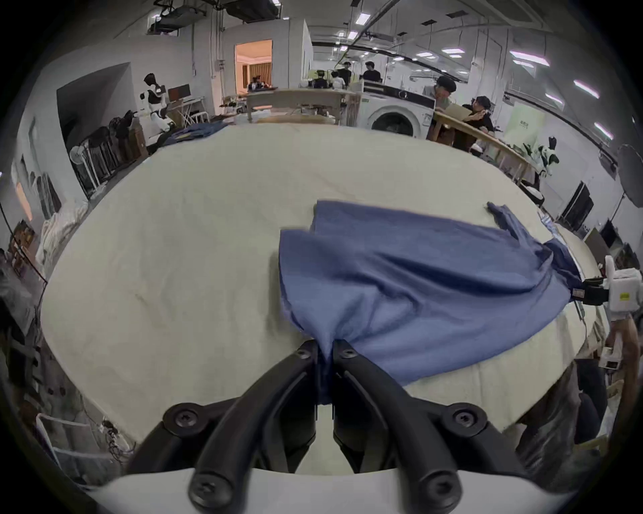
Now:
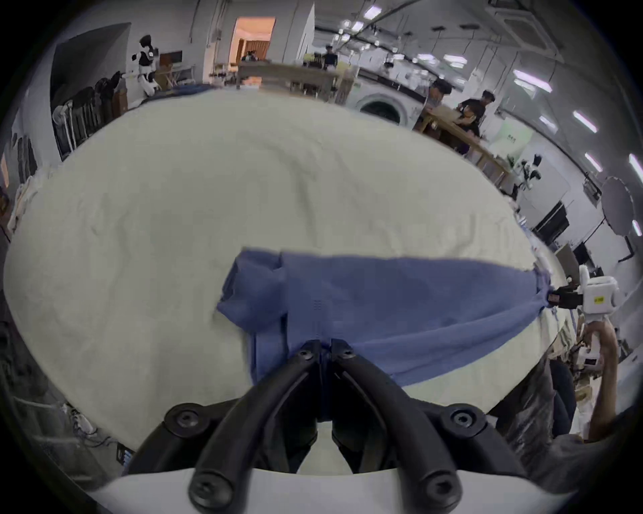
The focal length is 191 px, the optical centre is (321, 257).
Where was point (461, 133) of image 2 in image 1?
[474, 130]
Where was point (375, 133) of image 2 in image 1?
[390, 156]
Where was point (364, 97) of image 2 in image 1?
[374, 112]
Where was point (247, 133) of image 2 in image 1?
[266, 181]
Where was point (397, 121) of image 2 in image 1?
[410, 133]
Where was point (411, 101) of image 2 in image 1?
[420, 108]
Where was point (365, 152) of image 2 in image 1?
[381, 186]
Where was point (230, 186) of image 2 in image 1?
[259, 250]
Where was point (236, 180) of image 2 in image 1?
[264, 242]
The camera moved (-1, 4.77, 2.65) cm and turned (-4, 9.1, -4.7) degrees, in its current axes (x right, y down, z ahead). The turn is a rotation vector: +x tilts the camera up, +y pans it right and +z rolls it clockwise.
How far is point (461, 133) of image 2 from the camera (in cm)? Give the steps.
Same point in image 1: (474, 130)
Lens distortion: too large to triangulate
Depth ≈ 115.0 cm
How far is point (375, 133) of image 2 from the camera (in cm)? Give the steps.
Same point in image 1: (390, 156)
Lens distortion: too large to triangulate
Depth ≈ 49.4 cm
